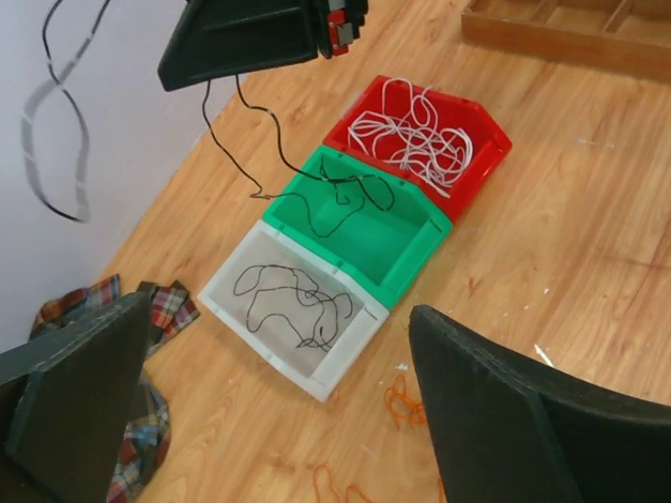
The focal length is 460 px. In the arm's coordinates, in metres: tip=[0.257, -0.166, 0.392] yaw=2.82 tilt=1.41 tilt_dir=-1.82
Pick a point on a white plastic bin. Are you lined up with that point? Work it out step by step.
White plastic bin: pixel (295, 307)
Spot straight below the gripper: (441, 448)
Error right in the picture ≈ -0.147 m
Error up in the picture ≈ 0.165 m
Picture right, in the arm's axes = (cos(yaw), sin(yaw)) = (cos(2.82), sin(2.82)) = (-0.949, 0.316)
Picture up, in the arm's axes = (-sin(yaw), cos(yaw)) = (-0.316, -0.949)
Move = error right * picture right + error up * picture up = -0.147 * (-0.949, 0.316) + 0.165 * (-0.316, -0.949) = (0.087, -0.203) m
Target = tip + move = (0.257, -0.166) + (0.087, -0.203) = (0.344, -0.369) m
Distance to move = sqrt(0.087^2 + (-0.203)^2) = 0.221 m
Lined up (within 0.02 m)? 0.221 >= 0.02, so no
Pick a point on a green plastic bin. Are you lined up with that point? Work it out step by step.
Green plastic bin: pixel (380, 246)
Spot straight below the gripper: (441, 448)
Error right in the picture ≈ -0.038 m
Error up in the picture ≈ 0.230 m
Picture right, in the arm's axes = (cos(yaw), sin(yaw)) = (cos(2.82), sin(2.82)) = (-0.949, 0.316)
Picture up, in the arm's axes = (-sin(yaw), cos(yaw)) = (-0.316, -0.949)
Move = error right * picture right + error up * picture up = -0.038 * (-0.949, 0.316) + 0.230 * (-0.316, -0.949) = (-0.037, -0.230) m
Target = tip + move = (0.257, -0.166) + (-0.037, -0.230) = (0.220, -0.396) m
Distance to move = sqrt((-0.037)^2 + (-0.230)^2) = 0.233 m
Lined up (within 0.02 m)? 0.233 >= 0.02, so no
